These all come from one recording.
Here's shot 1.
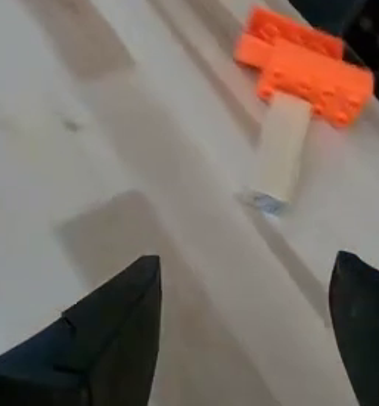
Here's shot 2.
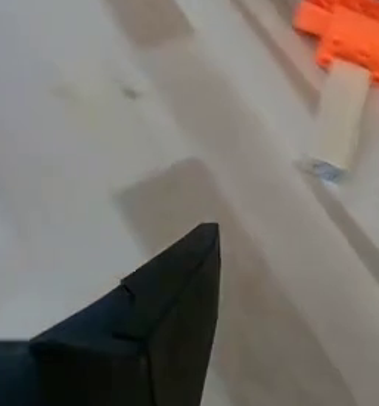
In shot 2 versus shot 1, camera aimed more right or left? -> left
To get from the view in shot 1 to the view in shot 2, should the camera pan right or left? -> left
